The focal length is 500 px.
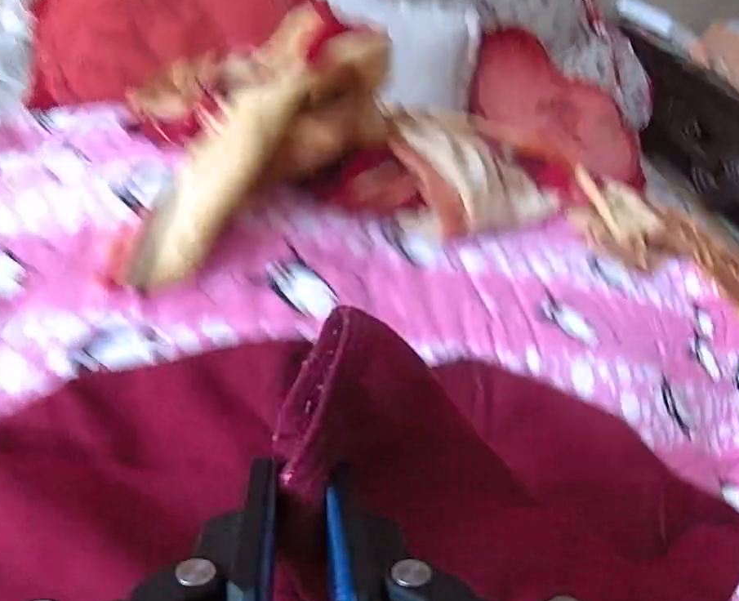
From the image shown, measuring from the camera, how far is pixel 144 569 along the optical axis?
0.15 m

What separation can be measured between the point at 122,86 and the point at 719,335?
72.4 centimetres

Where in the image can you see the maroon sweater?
(519,483)

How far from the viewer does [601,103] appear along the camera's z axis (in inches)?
33.63

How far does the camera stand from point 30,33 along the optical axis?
1.908 feet

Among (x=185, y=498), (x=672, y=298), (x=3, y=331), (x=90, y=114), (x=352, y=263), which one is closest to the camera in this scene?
(x=185, y=498)

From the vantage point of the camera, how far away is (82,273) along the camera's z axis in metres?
0.24

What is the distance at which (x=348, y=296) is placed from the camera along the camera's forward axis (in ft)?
0.92

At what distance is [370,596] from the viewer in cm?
6.8

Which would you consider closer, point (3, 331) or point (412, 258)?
point (3, 331)

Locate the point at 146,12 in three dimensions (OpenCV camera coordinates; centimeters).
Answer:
(-27.8, -39.6, 54.1)

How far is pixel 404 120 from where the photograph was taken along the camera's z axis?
0.37 m

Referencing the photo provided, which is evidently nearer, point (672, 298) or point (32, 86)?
point (672, 298)

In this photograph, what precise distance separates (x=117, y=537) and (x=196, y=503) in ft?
0.12

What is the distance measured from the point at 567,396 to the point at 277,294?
0.18 meters

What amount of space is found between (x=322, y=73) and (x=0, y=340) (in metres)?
0.24

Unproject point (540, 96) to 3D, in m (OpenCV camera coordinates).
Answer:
(0.320, -0.372, 0.825)

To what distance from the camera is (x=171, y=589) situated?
0.06 metres
